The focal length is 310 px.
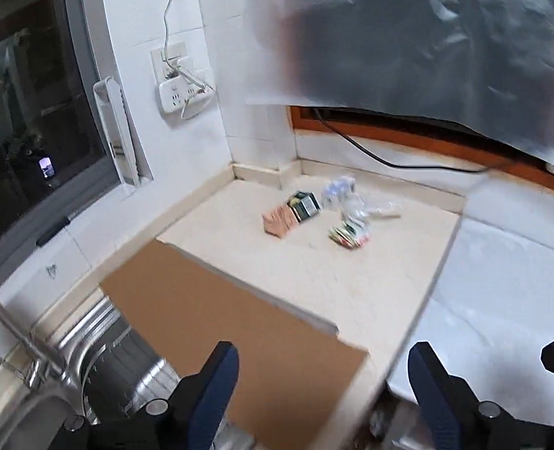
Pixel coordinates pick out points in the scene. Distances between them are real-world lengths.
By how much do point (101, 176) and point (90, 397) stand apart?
1.524 feet

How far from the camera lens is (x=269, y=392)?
12.46 inches

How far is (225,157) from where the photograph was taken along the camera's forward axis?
2.503 feet

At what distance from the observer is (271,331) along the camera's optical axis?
1.274 ft

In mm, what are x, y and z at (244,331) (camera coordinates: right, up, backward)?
(-46, -142, -396)

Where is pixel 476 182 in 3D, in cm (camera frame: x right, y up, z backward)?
(35.7, 9.0, -47.3)

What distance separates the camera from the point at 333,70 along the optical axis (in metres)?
0.46

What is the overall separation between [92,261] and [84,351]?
185 millimetres

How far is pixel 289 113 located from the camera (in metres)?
0.67

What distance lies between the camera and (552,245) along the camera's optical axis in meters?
0.41

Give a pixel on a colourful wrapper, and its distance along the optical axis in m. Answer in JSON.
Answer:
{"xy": [349, 234], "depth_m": 0.512}

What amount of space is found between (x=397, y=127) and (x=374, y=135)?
4.9 cm

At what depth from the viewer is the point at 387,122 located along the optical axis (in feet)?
1.81

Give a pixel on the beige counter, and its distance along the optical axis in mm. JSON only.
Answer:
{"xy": [320, 275], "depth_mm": 464}

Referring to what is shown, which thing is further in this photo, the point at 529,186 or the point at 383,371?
the point at 529,186

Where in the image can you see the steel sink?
(21, 440)

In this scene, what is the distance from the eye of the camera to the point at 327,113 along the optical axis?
631 millimetres

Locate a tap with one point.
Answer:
(1,315)

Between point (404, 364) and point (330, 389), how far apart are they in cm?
9.7

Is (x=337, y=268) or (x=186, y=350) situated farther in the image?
(x=337, y=268)

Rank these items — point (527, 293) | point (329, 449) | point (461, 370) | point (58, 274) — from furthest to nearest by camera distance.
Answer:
point (58, 274) > point (527, 293) > point (461, 370) > point (329, 449)

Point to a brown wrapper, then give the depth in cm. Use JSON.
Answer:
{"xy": [277, 222], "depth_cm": 55.3}

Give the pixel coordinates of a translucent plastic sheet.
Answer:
[495,31]
